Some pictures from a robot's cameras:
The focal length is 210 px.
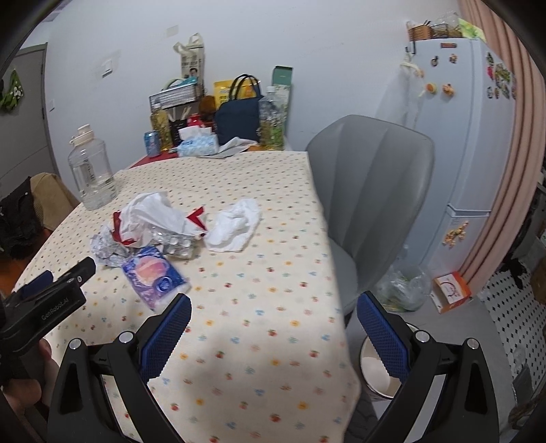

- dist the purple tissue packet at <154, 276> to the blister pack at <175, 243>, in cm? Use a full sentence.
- As the crow flies, the purple tissue packet at <154, 276> to the blister pack at <175, 243> is 5.5 cm.
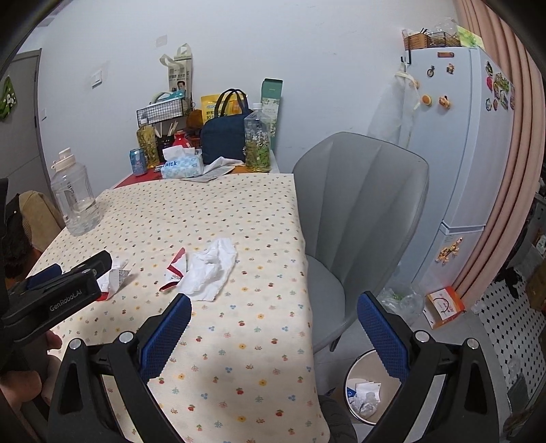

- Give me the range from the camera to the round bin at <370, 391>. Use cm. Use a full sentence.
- In camera coordinates, the round bin at <370, 391> has a depth of 53.9 cm.
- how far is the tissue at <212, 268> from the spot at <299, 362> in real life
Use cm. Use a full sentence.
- The spot at <299, 362> and the tissue at <212, 268> sit about 17.0 cm from each other.
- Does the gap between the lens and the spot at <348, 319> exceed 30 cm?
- Yep
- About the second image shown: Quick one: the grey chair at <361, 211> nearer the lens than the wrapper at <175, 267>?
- Nope
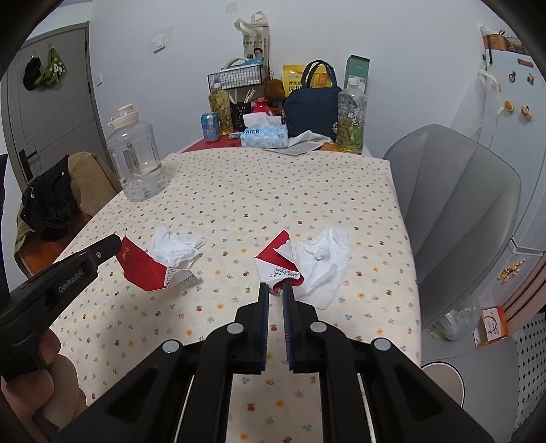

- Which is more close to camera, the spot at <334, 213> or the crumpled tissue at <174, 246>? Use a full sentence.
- Of the two, the spot at <334, 213> and the crumpled tissue at <174, 246>, the one nearest the camera is the crumpled tissue at <174, 246>.
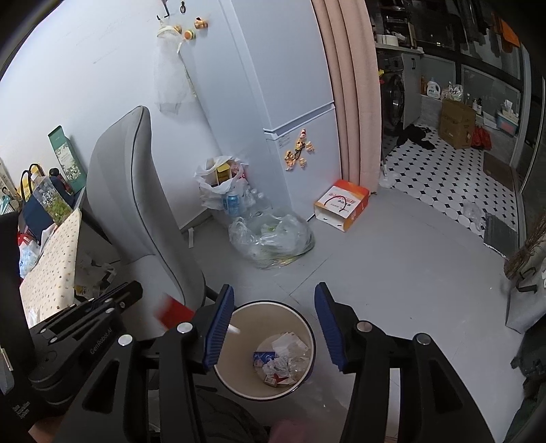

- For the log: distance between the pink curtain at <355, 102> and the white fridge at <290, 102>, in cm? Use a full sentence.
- The vector from the pink curtain at <355, 102> to the white fridge at <290, 102> has a length of 34.6 cm.
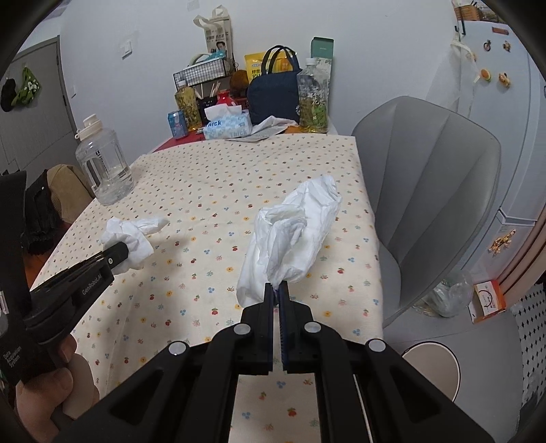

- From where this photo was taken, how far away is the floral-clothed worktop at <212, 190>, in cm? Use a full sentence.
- The floral-clothed worktop at <212, 190> lies at roughly 36.7 cm from the camera.
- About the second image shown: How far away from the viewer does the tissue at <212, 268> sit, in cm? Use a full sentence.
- The distance between the lens and the tissue at <212, 268> is 28.3 cm.
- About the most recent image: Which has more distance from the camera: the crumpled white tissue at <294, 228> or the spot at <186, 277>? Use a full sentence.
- Of the pair the spot at <186, 277> and the crumpled white tissue at <294, 228>, the one farther out is the spot at <186, 277>.
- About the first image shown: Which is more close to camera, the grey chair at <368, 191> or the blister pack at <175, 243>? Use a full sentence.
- The grey chair at <368, 191> and the blister pack at <175, 243> differ in depth, and the closer of them is the blister pack.
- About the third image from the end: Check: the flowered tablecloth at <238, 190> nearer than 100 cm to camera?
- Yep
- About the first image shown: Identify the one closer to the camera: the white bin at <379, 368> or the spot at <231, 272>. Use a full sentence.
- Of the white bin at <379, 368> and the spot at <231, 272>, the lower depth value goes to the spot at <231, 272>.
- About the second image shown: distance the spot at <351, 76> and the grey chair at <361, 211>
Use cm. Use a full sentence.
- The spot at <351, 76> and the grey chair at <361, 211> are 78.8 cm apart.
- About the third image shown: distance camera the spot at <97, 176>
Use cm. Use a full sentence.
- The distance from the camera to the spot at <97, 176> is 48.6 cm.
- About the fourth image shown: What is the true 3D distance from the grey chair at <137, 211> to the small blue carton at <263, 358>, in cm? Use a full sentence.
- The grey chair at <137, 211> and the small blue carton at <263, 358> sit about 56.1 cm from each other.
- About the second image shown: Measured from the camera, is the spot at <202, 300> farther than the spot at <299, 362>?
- Yep
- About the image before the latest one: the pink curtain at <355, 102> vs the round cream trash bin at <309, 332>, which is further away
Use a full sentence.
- Between the pink curtain at <355, 102> and the round cream trash bin at <309, 332>, the greater distance from the camera belongs to the pink curtain.
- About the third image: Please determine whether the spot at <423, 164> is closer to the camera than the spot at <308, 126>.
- Yep
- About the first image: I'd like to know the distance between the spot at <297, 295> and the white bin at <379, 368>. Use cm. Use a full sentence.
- As the crow flies, the spot at <297, 295> to the white bin at <379, 368> is 65.4 cm.
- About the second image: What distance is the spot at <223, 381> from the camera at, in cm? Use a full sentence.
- The photo places the spot at <223, 381> at a depth of 17.7 cm.
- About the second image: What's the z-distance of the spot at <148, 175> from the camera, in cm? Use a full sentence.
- Looking through the camera, the spot at <148, 175> is about 71.7 cm away.
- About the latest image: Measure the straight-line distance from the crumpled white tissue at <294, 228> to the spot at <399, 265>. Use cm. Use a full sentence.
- The distance of the crumpled white tissue at <294, 228> from the spot at <399, 265> is about 55.8 cm.
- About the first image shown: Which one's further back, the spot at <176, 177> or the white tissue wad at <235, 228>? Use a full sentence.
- Of the spot at <176, 177> and the white tissue wad at <235, 228>, the one sitting further away is the spot at <176, 177>.
